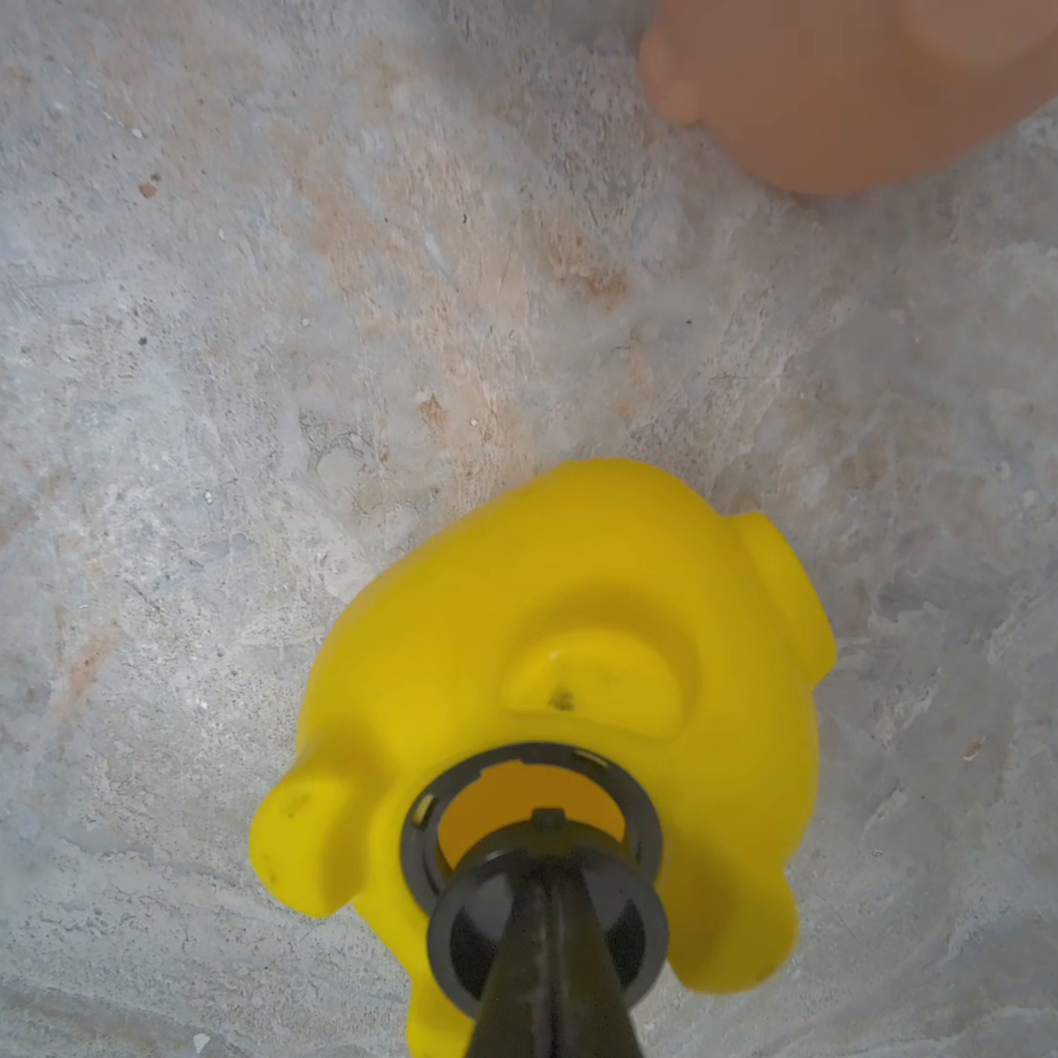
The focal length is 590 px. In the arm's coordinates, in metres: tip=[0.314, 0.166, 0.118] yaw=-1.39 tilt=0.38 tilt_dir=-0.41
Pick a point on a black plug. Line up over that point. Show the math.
Black plug: at (459, 925)
Spot straight below the gripper: (479, 670)
Offset right in the picture: about -0.015 m
Offset up in the picture: about -0.002 m
Picture right, in the arm's axes = (cos(yaw), sin(yaw)) = (cos(-1.39), sin(-1.39)) = (0.180, -0.984)
Picture up, in the arm's axes = (-sin(yaw), cos(yaw)) = (0.984, 0.180)
Move = offset right * picture right + offset up * picture up = -0.015 * (0.180, -0.984) + (-0.002) * (0.984, 0.180) = (-0.005, 0.014) m
Target = tip + move = (0.314, 0.166) + (-0.005, 0.014) = (0.309, 0.180) m
Distance to move = sqrt((-0.005)^2 + 0.014^2) = 0.015 m
Lined up before the move (within 0.02 m)? 0.015 < 0.02, so yes
